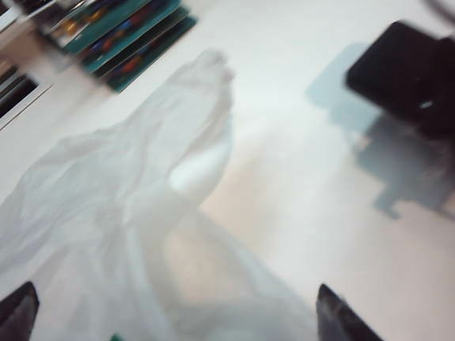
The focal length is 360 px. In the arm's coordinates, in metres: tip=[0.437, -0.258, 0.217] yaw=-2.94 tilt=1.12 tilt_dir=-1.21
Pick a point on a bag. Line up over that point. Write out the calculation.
Bag: at (100, 224)
Going straight down, the gripper lands: below the picture
Error right in the picture ≈ -0.055 m
Error up in the picture ≈ 0.041 m
Picture right, in the arm's axes = (cos(yaw), sin(yaw)) = (cos(-2.94), sin(-2.94)) = (-0.980, -0.200)
Picture up, in the arm's axes = (-sin(yaw), cos(yaw)) = (0.200, -0.980)
Move = error right * picture right + error up * picture up = -0.055 * (-0.980, -0.200) + 0.041 * (0.200, -0.980) = (0.062, -0.029) m
Goal = tip + move = (0.437, -0.258) + (0.062, -0.029) = (0.499, -0.287) m
Distance to move = sqrt(0.062^2 + (-0.029)^2) = 0.068 m
Lined up already (within 0.02 m)? 0.068 >= 0.02, so no
